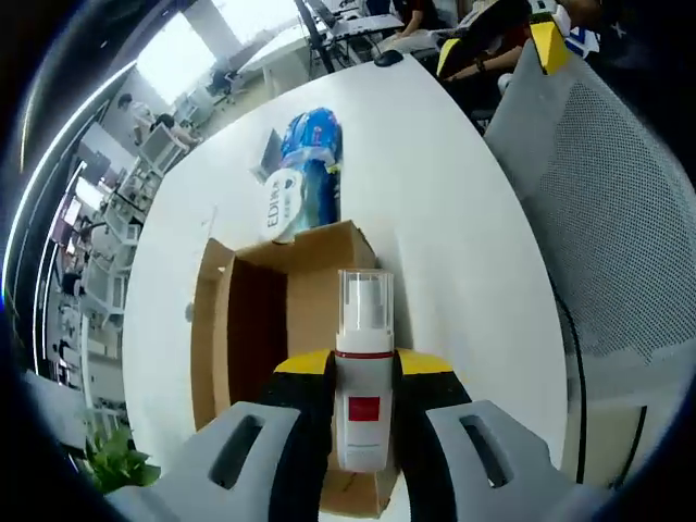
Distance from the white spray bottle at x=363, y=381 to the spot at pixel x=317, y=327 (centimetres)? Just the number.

18.9

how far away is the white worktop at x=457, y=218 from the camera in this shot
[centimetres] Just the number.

27.7

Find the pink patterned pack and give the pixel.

Not in frame.

